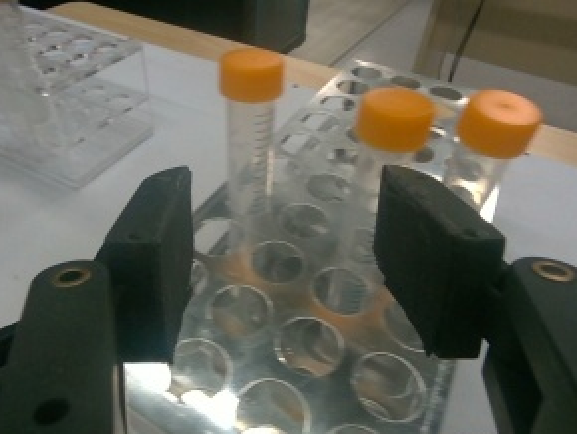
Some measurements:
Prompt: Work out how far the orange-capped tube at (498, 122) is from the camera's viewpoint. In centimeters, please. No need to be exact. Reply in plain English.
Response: The orange-capped tube at (498, 122) is at a depth of 12cm.

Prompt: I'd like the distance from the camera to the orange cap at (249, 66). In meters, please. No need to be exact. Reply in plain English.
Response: The depth of the orange cap at (249, 66) is 0.13m.

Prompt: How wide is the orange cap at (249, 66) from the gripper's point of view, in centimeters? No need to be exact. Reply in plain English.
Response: The breadth of the orange cap at (249, 66) is about 2cm.

